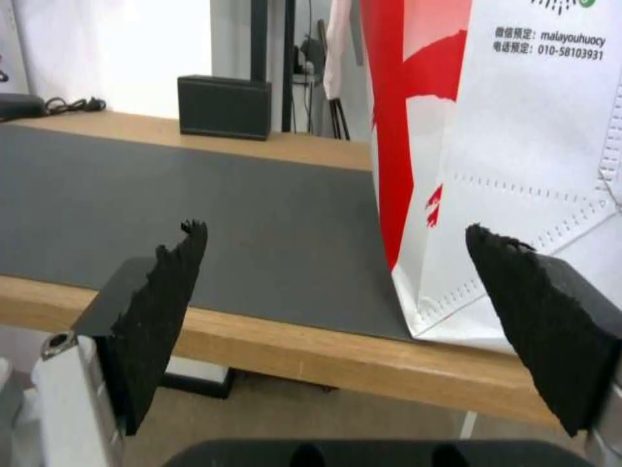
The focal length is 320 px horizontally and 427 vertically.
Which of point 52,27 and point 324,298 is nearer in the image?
point 324,298

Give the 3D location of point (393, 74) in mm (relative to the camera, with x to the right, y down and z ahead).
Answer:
(56, -82, 216)

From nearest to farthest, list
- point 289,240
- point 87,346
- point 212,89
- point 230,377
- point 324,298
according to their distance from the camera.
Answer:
point 87,346, point 324,298, point 289,240, point 212,89, point 230,377

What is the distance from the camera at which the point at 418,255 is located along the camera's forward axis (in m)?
0.227

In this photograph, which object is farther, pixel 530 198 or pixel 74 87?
pixel 74 87

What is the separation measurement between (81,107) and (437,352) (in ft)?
3.318

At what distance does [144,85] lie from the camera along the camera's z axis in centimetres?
88.5

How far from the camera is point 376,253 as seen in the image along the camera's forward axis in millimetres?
374

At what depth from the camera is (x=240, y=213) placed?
435 mm

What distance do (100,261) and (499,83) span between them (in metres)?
0.364

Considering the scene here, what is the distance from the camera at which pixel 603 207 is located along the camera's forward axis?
0.190m

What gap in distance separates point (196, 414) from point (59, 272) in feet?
3.369

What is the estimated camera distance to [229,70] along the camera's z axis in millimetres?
970

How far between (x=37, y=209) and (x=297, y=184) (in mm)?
358

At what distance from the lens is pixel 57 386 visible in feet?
0.218

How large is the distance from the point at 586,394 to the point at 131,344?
0.378ft

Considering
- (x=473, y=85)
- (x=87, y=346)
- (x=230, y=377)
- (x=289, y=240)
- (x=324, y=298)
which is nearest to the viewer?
(x=87, y=346)

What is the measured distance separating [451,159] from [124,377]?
0.196m

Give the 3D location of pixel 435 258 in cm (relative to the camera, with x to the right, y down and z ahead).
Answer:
(8.7, 1.3, 22.3)

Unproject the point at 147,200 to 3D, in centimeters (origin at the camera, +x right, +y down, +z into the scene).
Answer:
(-23.0, -3.5, 44.1)

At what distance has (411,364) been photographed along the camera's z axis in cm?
23.7

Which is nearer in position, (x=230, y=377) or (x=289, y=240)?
(x=289, y=240)

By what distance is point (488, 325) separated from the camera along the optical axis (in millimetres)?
226
